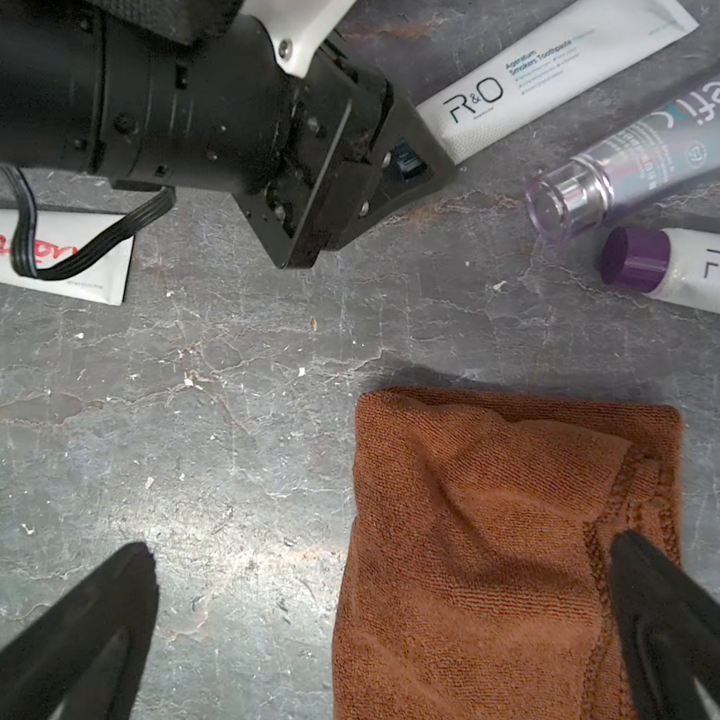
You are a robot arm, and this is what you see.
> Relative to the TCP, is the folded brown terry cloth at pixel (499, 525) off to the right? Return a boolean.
true
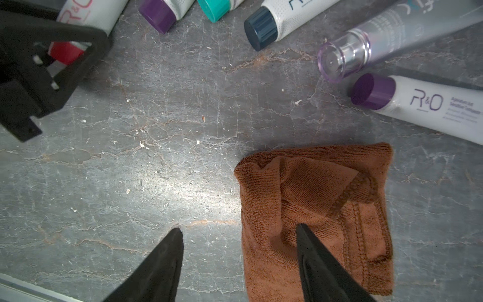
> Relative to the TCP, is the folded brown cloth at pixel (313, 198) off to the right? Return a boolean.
true
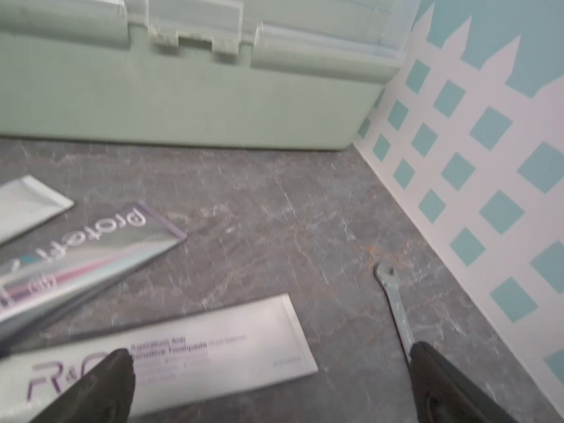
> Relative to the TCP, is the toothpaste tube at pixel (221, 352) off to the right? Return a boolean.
false
